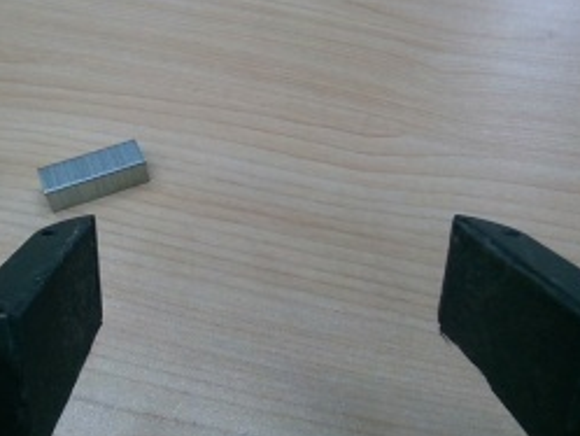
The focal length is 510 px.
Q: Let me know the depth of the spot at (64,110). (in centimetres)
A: Around 19.1 centimetres.
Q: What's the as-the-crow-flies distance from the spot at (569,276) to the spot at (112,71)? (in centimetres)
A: Around 18.9 centimetres.
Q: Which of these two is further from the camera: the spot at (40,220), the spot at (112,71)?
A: The spot at (112,71).
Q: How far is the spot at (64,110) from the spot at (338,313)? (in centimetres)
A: Around 13.2 centimetres.
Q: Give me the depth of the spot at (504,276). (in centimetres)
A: Around 8.3 centimetres.
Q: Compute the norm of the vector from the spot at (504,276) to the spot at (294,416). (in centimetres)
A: Around 6.8 centimetres.
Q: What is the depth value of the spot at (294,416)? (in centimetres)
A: Around 12.7 centimetres.
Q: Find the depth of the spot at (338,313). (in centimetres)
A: Around 14.7 centimetres.
